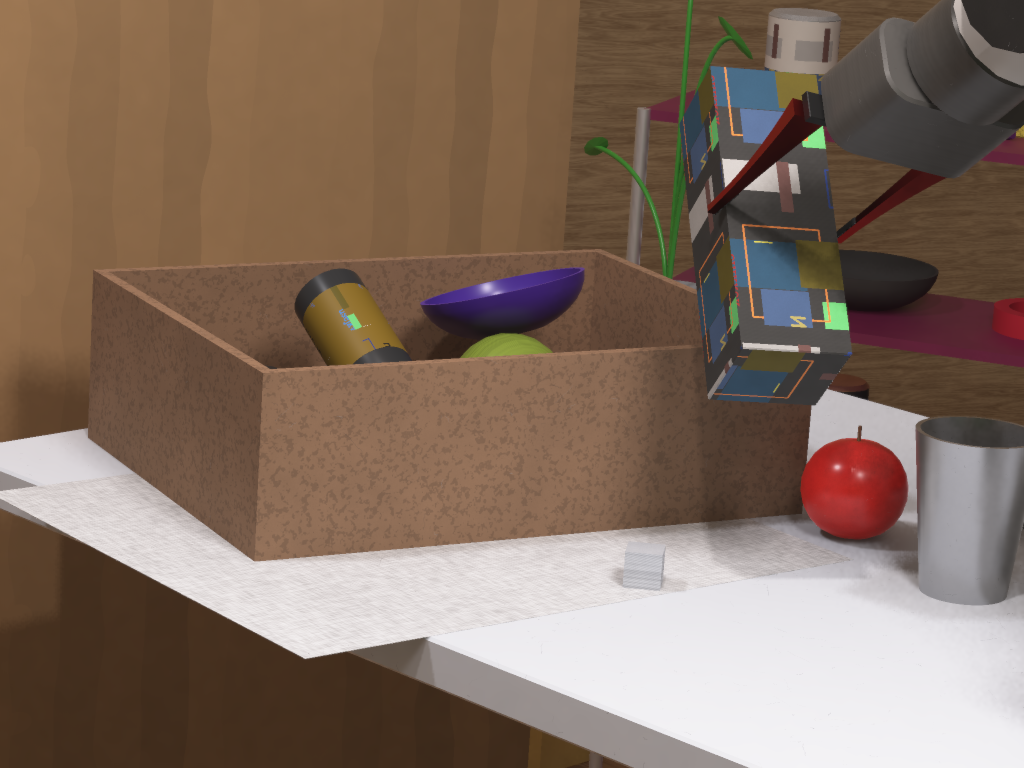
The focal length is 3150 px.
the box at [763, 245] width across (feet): 0.3
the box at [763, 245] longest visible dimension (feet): 0.7
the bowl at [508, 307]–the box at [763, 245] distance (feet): 1.0
